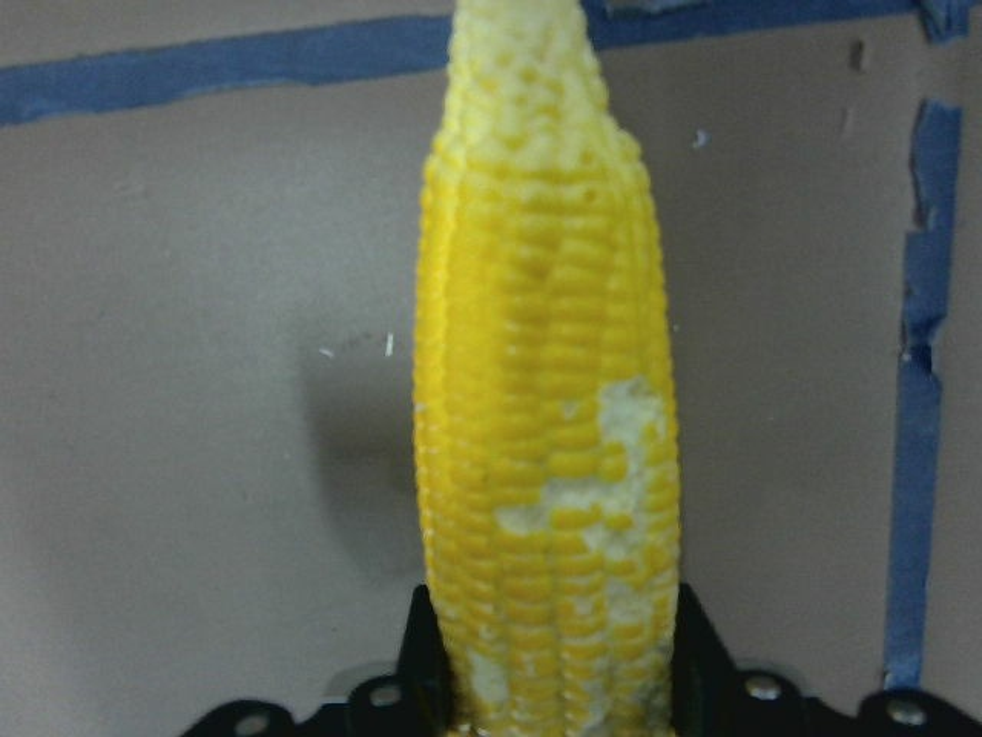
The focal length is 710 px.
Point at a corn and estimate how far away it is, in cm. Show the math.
Location: (547, 467)
Edge pixels: (415, 368), (669, 368)
Span in pixels = 669 - 415 = 254 px
Physical span ≈ 3.8 cm
Distance = focal length · physical span / span in pixels = 710 · 3.8 / 254 = 10.6 cm
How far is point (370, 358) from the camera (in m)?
0.149
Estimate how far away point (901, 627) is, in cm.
17.4
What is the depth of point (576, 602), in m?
0.109
